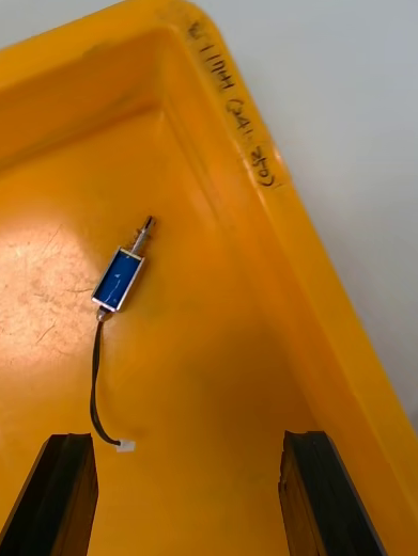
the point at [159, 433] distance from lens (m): 0.224
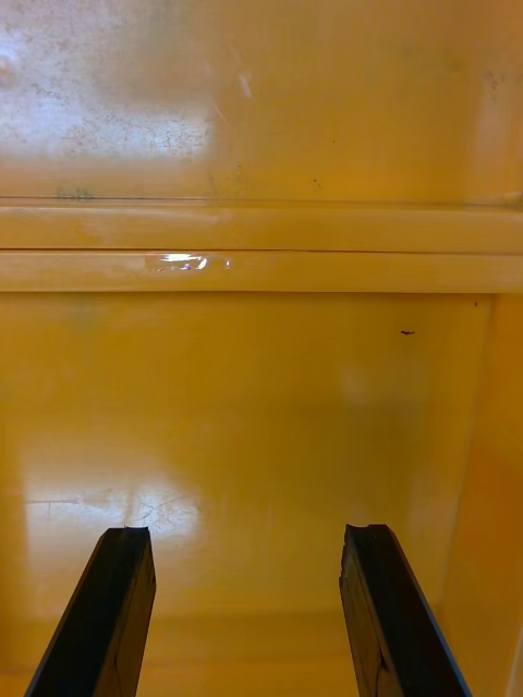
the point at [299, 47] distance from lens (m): 0.197
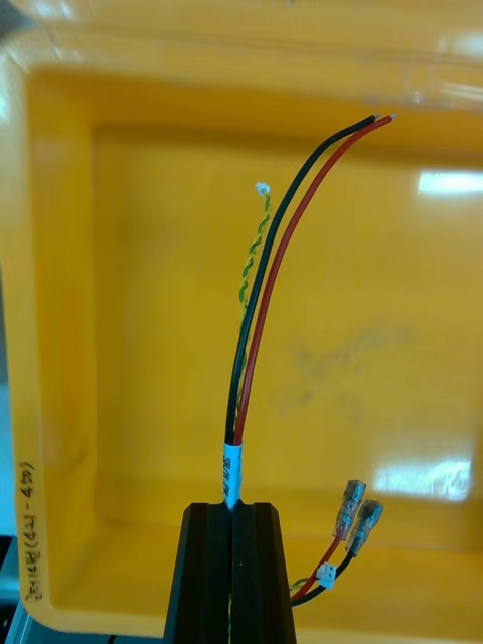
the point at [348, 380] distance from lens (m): 0.257
